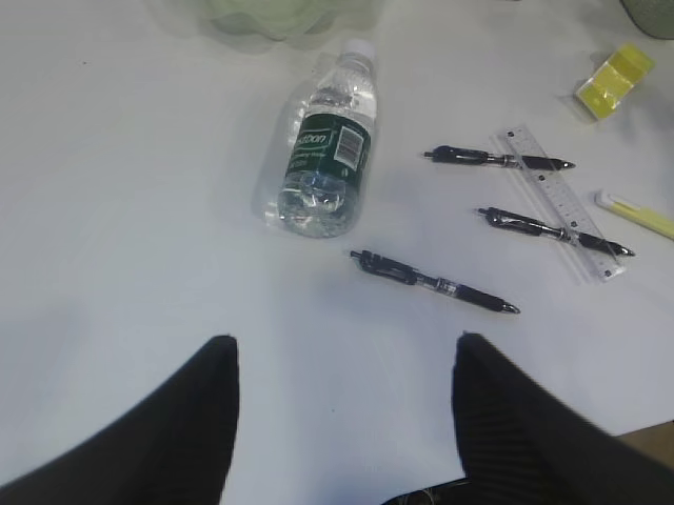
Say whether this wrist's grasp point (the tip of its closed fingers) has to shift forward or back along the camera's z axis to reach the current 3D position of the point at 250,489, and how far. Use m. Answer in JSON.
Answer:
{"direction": "forward", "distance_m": 0.225}

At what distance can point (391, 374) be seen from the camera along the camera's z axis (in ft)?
1.279

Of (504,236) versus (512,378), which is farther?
(504,236)

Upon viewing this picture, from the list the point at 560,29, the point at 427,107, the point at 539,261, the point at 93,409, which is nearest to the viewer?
the point at 93,409

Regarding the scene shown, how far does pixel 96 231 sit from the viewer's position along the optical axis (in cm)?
38.8

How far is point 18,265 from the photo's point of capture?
0.369m

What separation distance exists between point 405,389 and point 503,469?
1.005 feet

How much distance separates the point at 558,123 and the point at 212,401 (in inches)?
19.53

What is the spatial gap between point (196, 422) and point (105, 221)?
0.343 metres

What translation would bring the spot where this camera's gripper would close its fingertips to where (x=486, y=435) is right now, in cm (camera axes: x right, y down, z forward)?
(2.6, 0.7, -2.1)

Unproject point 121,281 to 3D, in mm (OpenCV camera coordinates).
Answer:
(-157, 34, 378)

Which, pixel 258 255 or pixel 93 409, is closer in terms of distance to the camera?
pixel 93 409

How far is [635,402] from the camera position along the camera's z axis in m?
0.416

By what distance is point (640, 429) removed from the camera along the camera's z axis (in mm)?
411

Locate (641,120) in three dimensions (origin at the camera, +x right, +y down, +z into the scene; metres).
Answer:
(0.307, -0.116, 0.528)

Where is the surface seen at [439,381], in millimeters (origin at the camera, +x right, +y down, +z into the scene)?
(77, 111, 395)

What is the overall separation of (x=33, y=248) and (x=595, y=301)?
44.5 cm

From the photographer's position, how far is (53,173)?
0.398 m

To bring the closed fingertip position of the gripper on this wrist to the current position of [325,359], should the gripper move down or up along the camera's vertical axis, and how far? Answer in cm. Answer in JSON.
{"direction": "down", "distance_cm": 6.1}

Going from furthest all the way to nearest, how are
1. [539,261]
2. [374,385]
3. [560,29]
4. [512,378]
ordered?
[560,29] → [539,261] → [374,385] → [512,378]

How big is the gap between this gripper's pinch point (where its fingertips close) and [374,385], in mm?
277

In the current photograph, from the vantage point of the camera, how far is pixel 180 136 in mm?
429

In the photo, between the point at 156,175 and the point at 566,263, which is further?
the point at 566,263

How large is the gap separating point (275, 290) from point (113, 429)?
318mm

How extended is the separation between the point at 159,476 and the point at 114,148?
39.0cm

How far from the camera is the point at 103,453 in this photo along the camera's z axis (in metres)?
0.072

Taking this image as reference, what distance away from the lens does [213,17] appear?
47.6cm
